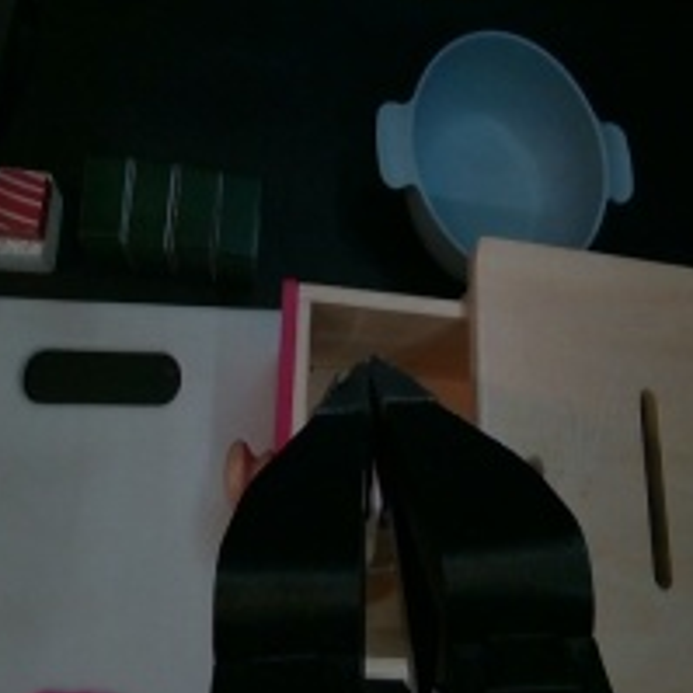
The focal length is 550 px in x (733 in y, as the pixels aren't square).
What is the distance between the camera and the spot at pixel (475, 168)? 34.2 centimetres
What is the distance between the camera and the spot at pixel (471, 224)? 33.3 centimetres
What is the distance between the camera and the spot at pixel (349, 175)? 33.4 centimetres
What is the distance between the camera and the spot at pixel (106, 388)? 28.3 centimetres
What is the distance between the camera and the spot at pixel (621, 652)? 20.8 centimetres
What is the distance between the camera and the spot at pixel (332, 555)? 7.3 centimetres
